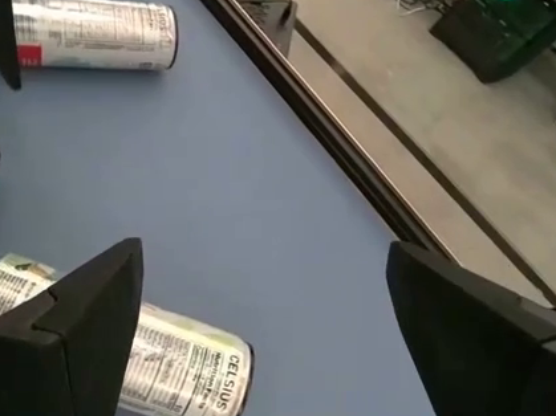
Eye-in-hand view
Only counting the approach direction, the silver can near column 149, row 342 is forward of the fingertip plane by 0.088 meters.
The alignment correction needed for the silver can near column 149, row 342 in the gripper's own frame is 0.057 meters left and 0.103 meters down.
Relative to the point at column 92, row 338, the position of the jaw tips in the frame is higher.
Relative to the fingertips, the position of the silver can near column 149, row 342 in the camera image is lower.
